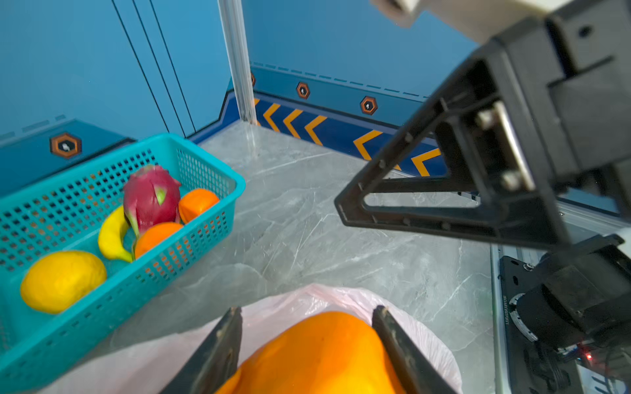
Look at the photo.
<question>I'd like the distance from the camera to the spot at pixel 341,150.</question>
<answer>Roughly 69.1 centimeters from the viewpoint.</answer>
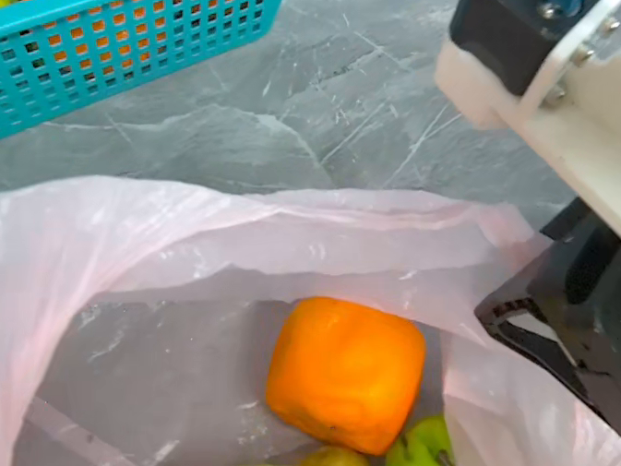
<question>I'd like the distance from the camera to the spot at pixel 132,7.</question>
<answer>Roughly 34.0 centimeters from the viewpoint.</answer>
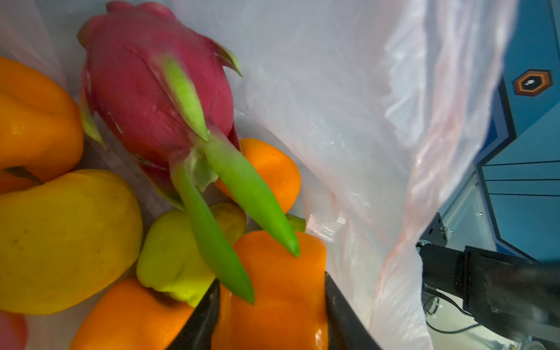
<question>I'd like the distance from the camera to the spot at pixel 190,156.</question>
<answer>Roughly 9.7 centimeters from the viewpoint.</answer>
